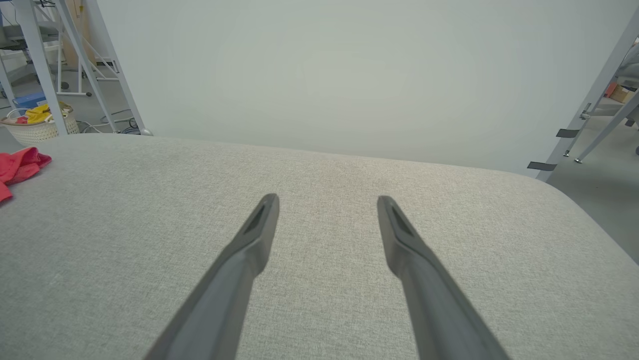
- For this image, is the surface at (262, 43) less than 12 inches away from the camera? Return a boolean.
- false
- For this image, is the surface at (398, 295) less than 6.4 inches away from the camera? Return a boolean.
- false
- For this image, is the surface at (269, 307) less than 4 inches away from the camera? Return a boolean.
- false
